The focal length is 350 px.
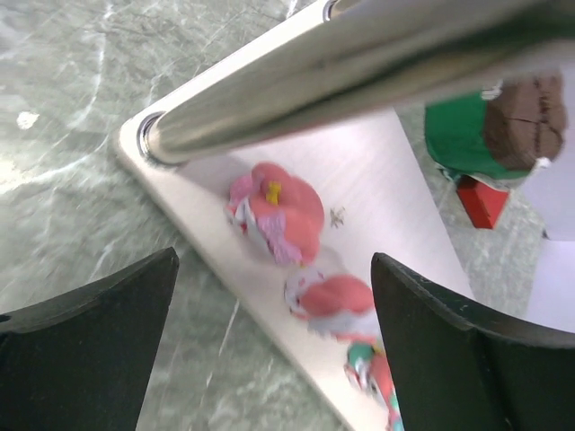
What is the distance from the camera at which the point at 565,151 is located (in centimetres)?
49.2

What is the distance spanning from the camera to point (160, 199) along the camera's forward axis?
18.7 centimetres

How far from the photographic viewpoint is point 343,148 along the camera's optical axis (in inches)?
10.26

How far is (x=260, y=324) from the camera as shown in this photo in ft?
0.77

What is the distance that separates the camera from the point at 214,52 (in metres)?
0.27

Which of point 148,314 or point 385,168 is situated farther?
point 385,168

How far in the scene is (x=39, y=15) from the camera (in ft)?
0.66

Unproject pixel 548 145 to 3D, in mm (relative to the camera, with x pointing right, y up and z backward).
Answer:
(281, 77, -372)

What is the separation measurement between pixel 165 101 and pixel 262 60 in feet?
0.35

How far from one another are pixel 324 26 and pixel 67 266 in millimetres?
211

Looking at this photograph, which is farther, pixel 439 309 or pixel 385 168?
pixel 385 168

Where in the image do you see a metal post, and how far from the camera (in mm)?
(359, 63), 66 mm

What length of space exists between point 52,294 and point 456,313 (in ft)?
0.73

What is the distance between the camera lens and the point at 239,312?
28.8 centimetres

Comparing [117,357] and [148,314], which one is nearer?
[117,357]

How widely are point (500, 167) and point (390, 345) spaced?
35.8 cm

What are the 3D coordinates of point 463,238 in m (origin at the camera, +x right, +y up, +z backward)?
(0.252, -0.029, -0.499)

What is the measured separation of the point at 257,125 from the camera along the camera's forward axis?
0.10m
